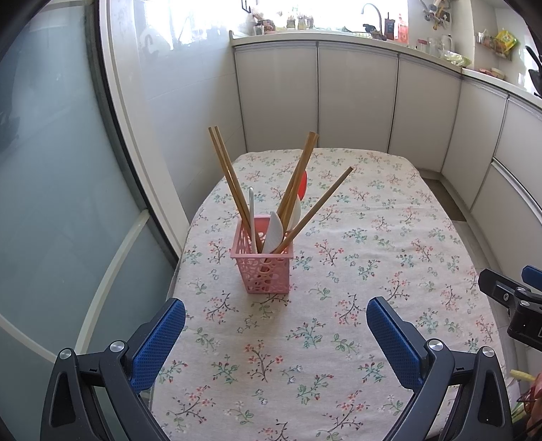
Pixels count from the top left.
In terms of distance to the camera, between the point at (388,230) and the point at (195,299) the larger belongs to the point at (388,230).
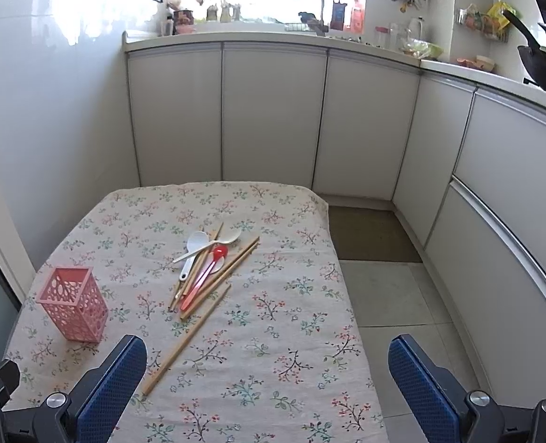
In terms of distance to the camera, between the point at (423,323) and the point at (163,162) the larger belongs to the point at (163,162).
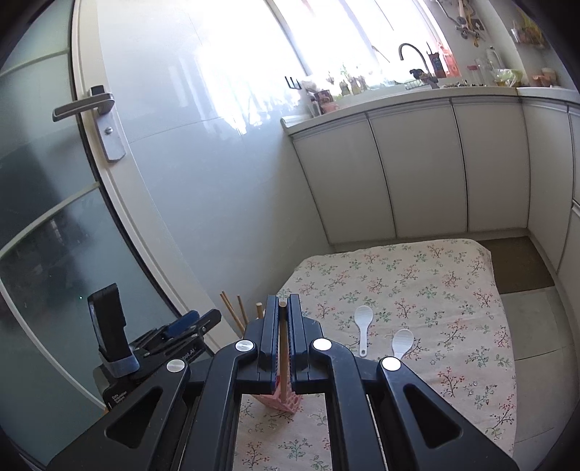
In terms of distance to the camera, between the point at (170,120) and the point at (349,372) the larger belongs to the point at (170,120).
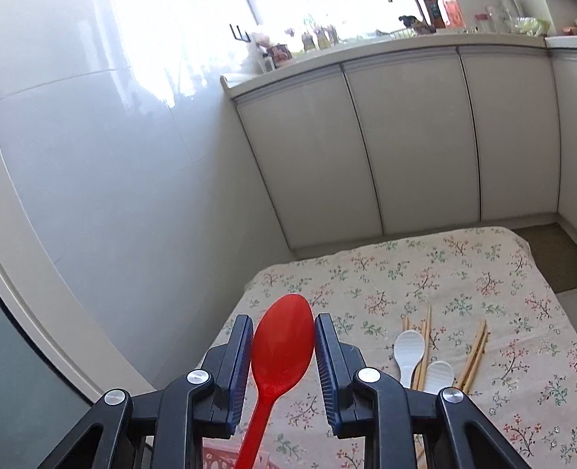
In terms of distance to the camera, between the point at (263,39) and the point at (373,391) the larger belongs to the point at (263,39).
